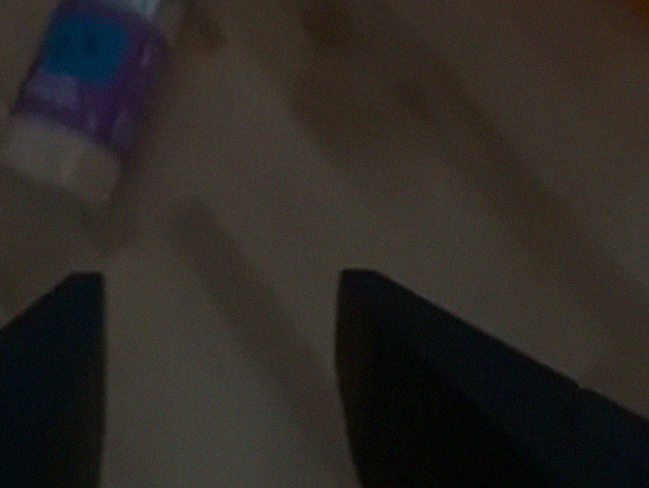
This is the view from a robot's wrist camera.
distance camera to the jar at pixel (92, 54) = 12.7 in
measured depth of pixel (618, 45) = 14.3 in
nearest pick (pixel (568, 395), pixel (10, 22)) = pixel (568, 395)
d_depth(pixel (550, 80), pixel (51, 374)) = 11.2 in
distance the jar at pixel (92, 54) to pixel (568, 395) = 10.8 in
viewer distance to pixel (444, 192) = 13.9 in
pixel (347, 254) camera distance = 13.8 in
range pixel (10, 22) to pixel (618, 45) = 9.3 in
